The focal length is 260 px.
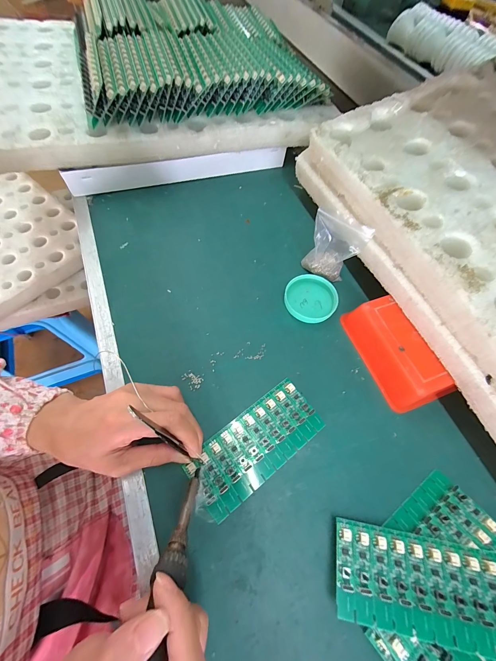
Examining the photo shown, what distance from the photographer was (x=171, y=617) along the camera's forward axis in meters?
0.146

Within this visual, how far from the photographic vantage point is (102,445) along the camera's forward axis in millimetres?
202

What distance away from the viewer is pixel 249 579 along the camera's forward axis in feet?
0.722

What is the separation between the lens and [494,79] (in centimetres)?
34.3

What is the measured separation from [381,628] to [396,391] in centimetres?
18.8

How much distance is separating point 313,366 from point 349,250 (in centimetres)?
15.1

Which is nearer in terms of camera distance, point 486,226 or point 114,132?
point 486,226

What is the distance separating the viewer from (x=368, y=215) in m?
0.311

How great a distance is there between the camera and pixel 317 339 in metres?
0.325

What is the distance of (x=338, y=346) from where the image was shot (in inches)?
12.66

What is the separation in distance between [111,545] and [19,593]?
13.9 centimetres

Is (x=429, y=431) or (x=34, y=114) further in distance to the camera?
(x=34, y=114)

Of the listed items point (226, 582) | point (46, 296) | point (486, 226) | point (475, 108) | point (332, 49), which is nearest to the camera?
point (226, 582)

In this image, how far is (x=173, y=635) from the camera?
142mm

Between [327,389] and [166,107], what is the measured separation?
1.452 feet

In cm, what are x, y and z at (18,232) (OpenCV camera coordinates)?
(-50.7, -21.7, 58.0)

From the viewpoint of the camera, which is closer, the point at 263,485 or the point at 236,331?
the point at 263,485

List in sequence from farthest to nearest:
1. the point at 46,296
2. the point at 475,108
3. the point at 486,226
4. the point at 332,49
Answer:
1. the point at 332,49
2. the point at 46,296
3. the point at 475,108
4. the point at 486,226

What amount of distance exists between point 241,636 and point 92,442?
191 millimetres

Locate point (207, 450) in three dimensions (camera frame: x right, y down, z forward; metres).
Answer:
(-0.040, 0.119, 0.261)

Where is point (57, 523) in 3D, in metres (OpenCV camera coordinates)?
(-0.218, 0.223, 0.302)

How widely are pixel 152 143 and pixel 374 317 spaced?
0.385 metres

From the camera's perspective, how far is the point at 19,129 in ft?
1.136
